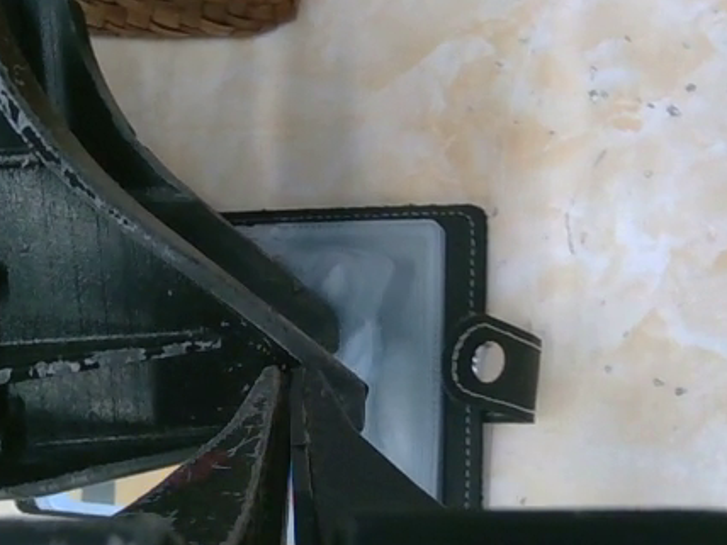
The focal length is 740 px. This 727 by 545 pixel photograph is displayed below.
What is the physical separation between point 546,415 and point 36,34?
0.551ft

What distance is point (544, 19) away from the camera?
0.220 meters

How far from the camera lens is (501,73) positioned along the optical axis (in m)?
0.222

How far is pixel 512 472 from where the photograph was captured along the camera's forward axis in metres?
0.206

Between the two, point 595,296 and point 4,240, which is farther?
point 595,296

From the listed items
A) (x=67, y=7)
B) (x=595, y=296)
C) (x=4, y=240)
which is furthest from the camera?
(x=595, y=296)

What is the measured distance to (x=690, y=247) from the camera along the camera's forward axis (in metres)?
0.201

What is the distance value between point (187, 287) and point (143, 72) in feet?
0.481

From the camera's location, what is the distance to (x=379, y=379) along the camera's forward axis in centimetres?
21.3

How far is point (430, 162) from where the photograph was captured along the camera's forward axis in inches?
8.83

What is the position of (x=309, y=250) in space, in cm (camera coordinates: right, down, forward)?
(-1.7, -0.7, 22.3)

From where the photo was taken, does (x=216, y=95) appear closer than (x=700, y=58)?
No

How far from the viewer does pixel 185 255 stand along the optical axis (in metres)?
0.137

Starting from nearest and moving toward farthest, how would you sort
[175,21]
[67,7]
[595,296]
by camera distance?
[67,7]
[595,296]
[175,21]

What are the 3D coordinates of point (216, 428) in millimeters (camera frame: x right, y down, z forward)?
(-30, 32, 149)

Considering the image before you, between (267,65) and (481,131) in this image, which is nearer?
(481,131)

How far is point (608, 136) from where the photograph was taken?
21.0 centimetres

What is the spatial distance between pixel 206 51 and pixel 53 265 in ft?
0.460

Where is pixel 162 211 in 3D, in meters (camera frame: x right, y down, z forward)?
(-0.054, -0.016, 0.194)

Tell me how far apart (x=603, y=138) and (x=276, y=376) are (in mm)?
125

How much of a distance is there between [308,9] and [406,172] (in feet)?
0.219

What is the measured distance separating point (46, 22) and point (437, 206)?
11.7 centimetres

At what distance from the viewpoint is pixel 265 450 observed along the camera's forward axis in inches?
3.85
